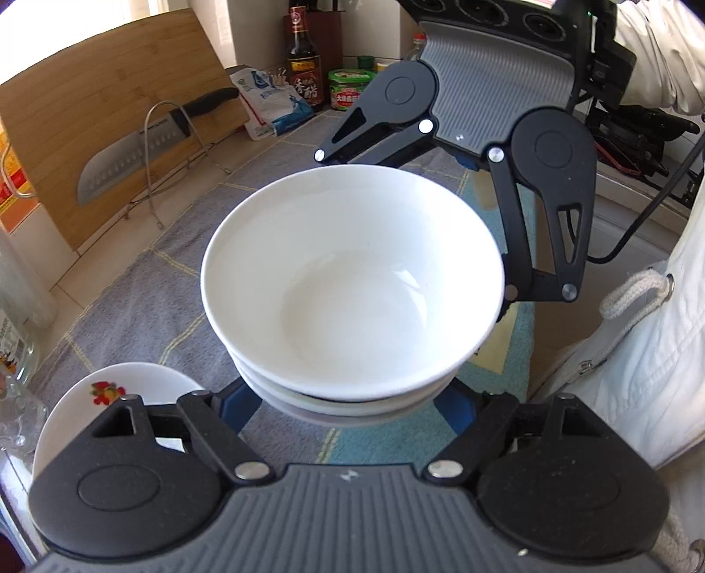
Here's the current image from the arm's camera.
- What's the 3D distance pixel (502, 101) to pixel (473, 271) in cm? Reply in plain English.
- My estimate is 8.3 centimeters.
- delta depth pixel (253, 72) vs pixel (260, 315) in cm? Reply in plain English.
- Pixel (253, 72) is farther by 35.4 centimeters.
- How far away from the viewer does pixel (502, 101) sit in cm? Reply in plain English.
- I'd estimate 11.9 centimeters.
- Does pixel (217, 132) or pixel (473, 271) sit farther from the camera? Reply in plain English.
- The farther one is pixel (217, 132).
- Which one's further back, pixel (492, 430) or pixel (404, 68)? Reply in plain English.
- Pixel (404, 68) is farther.
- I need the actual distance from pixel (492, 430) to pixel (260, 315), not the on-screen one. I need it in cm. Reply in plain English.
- Straight line: 9.6 centimeters.
